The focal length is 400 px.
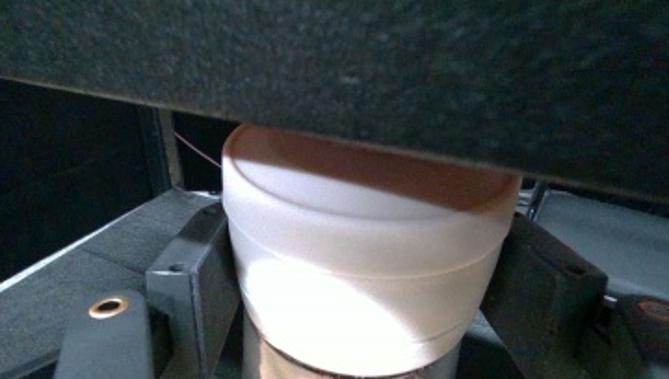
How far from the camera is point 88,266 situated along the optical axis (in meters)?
0.512

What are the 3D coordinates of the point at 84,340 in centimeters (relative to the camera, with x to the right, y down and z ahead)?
(-3.8, 2.3, 5.9)

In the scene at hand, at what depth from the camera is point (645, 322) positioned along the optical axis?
0.066m

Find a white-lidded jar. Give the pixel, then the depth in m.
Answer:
(365, 255), 0.065 m

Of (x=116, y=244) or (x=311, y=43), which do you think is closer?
(x=311, y=43)

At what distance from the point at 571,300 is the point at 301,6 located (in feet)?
0.229

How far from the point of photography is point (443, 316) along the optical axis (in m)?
0.076

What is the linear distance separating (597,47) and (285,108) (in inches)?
1.56

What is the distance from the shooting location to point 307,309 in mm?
72

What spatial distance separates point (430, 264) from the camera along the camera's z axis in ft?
0.222

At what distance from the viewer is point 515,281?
0.291 ft

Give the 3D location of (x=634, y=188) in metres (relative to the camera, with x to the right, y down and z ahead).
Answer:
(0.038, 0.000, 0.052)

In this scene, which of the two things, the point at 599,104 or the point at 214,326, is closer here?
the point at 599,104

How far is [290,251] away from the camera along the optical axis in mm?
69

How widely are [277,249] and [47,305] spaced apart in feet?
1.680

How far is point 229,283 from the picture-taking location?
0.297 feet

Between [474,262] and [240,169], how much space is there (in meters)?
0.045
